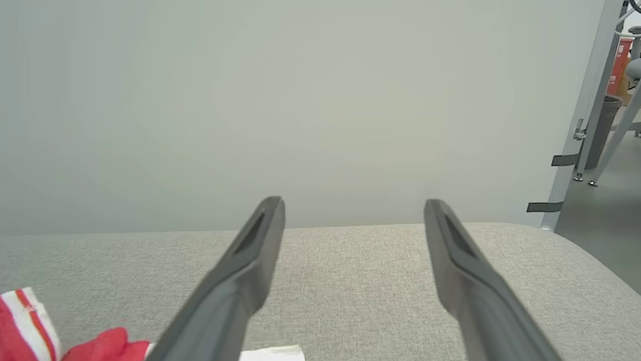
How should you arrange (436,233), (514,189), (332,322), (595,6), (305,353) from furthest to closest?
(514,189) > (595,6) > (332,322) > (305,353) > (436,233)

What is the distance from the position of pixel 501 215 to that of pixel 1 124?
2.889 ft

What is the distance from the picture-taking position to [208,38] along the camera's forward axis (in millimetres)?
523

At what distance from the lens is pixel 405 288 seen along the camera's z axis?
0.33 m

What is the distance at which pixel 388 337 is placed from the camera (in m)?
0.27

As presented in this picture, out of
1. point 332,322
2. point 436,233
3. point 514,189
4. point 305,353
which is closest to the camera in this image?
point 436,233

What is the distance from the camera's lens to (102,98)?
0.57 meters

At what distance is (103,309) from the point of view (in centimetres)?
30.5

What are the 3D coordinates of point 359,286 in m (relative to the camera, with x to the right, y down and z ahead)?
(0.037, 0.099, 0.328)

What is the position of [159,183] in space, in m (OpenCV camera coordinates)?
(-0.279, 0.004, 0.632)

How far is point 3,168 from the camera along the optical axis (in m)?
0.64

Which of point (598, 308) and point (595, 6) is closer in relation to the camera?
point (598, 308)

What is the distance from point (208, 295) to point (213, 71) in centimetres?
52.5

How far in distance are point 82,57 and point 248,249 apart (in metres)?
0.61

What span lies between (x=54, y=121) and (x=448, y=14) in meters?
0.64

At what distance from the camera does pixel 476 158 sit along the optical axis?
0.59 metres

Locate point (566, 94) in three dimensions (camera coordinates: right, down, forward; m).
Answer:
(0.396, -0.138, 0.538)

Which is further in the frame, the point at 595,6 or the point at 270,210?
the point at 595,6

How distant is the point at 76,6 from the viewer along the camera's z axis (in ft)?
1.68

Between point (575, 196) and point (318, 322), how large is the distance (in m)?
1.50

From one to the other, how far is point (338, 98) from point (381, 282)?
1.041ft

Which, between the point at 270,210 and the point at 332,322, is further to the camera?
the point at 332,322

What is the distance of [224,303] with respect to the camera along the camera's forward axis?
0.08 meters
